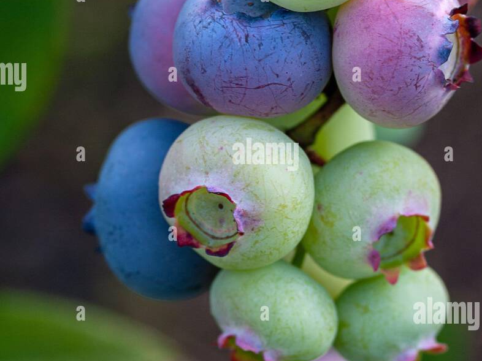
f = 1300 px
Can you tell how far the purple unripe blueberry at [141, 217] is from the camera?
11.6cm.

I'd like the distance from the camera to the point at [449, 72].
10.3cm.

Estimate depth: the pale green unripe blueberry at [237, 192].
10.2cm.

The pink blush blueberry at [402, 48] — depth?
10.1cm.

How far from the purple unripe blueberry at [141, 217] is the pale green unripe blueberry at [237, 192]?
1.6cm.

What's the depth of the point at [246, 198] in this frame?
10.2cm.

